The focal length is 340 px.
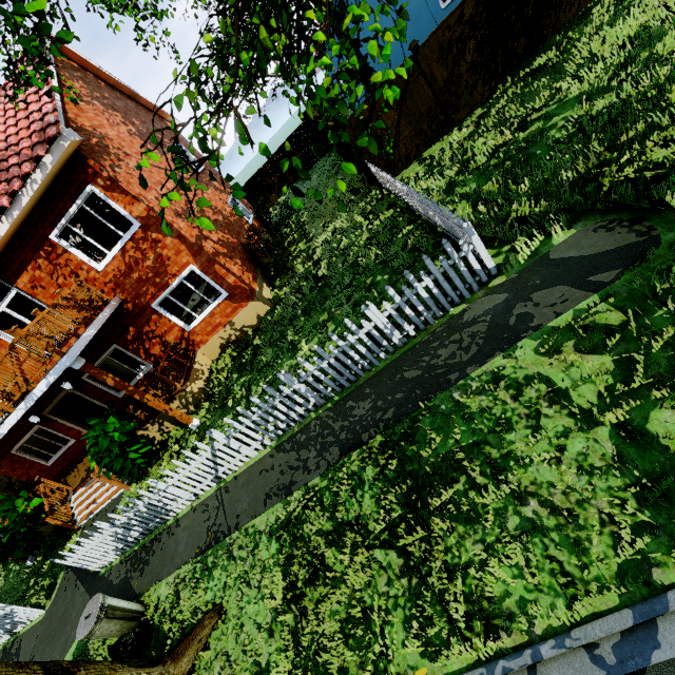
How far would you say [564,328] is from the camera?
4.43 metres

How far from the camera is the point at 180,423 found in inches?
422

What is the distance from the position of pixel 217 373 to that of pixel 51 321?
184 inches

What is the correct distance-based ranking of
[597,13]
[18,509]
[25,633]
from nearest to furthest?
[597,13] < [25,633] < [18,509]

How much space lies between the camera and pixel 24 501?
434 inches

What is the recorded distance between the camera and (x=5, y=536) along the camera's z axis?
11.0 metres

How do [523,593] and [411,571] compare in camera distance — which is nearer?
[523,593]

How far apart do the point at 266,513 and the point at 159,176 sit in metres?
10.9

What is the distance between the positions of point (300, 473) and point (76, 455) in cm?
1278

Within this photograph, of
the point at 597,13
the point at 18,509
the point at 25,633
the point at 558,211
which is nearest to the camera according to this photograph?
the point at 558,211

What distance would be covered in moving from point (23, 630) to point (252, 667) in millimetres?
10478

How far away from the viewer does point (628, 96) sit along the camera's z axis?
6016mm

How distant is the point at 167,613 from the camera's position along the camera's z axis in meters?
6.24

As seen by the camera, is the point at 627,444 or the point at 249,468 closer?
the point at 627,444

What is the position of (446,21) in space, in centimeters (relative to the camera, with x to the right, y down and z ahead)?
(300, -869, 928)

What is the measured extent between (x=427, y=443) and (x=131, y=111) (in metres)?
16.0

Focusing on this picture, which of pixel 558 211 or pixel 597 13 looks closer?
pixel 558 211

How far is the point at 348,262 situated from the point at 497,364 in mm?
5777

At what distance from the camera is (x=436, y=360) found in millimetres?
5520

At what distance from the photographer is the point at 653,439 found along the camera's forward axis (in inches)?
126

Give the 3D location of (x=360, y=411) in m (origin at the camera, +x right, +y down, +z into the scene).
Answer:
(0.40, 1.32, 5.98)

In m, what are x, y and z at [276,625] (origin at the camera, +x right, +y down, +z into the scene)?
(-0.84, 3.97, 4.65)

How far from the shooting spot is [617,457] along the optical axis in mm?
3326
